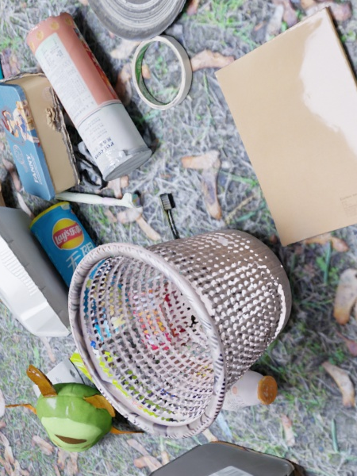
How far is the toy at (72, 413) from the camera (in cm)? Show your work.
Edges: (9, 405), (137, 432)
Actual size parallel to the image plane ≈ 20.8 cm
Apparent size = √((137 - 9)² + (432 - 405)²) = 131 px
Focal length ≈ 730 px
Distance = focal length · actual size / apparent size = 730 · 20.8 / 131 = 115.9 cm
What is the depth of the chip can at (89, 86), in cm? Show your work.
Edges: (41, 21), (130, 173)
Actual size parallel to the image plane ≈ 22.7 cm
Apparent size = √((130 - 41)² + (173 - 21)²) = 176 px
Distance = focal length · actual size / apparent size = 730 · 22.7 / 176 = 94.2 cm
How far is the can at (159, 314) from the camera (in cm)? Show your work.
Edges: (163, 279), (163, 350)
Actual size parallel to the image plane ≈ 9.6 cm
Apparent size = 350 - 279 = 71 px
Distance = focal length · actual size / apparent size = 730 · 9.6 / 71 = 98.7 cm
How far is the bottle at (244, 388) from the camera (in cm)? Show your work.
Edges: (223, 398), (277, 390)
Actual size parallel to the image plane ≈ 6.9 cm
Apparent size = √((277 - 223)² + (398 - 390)²) = 55 px
Distance = focal length · actual size / apparent size = 730 · 6.9 / 55 = 91.6 cm
